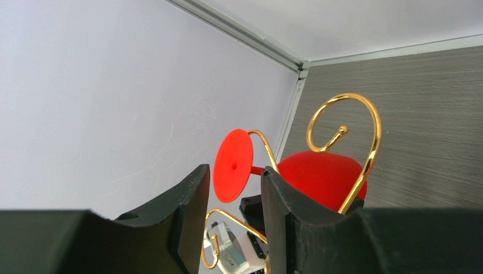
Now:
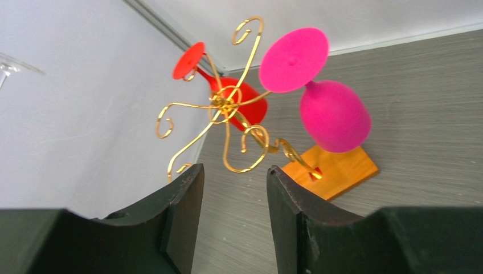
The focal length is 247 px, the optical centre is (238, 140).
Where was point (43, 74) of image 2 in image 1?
[101, 114]
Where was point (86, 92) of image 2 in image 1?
[145, 122]
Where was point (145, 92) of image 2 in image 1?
[209, 107]
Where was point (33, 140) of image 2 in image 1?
[104, 182]
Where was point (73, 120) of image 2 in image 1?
[137, 155]
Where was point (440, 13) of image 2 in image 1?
out of view
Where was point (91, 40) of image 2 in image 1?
[143, 62]
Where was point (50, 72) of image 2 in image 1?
[108, 110]
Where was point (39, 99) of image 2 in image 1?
[102, 140]
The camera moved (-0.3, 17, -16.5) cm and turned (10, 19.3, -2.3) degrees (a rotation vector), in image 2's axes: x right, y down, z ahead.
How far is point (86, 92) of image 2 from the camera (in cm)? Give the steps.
Match in image 1: (145, 122)
Lens distortion: small
Corrected for the turn = (145, 122) rotated by (-10, -19.3, 2.3) degrees = (31, 160)
Parallax in y = 160 - 92 = 68 px
Pixels from centre = 160 - 140 = 20 px
Depth = (focal length * move down - pixels from centre * move ahead) / parallax = (247 * 17 - 20 * (-16.5)) / 68 = (4199 - (-330)) / 68 = 4529 / 68 = 66.6 cm
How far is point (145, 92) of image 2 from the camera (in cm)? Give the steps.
Match in image 1: (209, 107)
Lens distortion: small
Corrected for the turn = (209, 107) rotated by (-10, -19.3, 2.3) degrees = (119, 147)
Parallax in y = 147 - 92 = 55 px
Pixels from centre = 147 - 140 = 7 px
Depth = (focal length * move down - pixels from centre * move ahead) / parallax = (247 * 17 - 7 * (-16.5)) / 55 = (4199 - (-115.5)) / 55 = 4314.5 / 55 = 78.4 cm
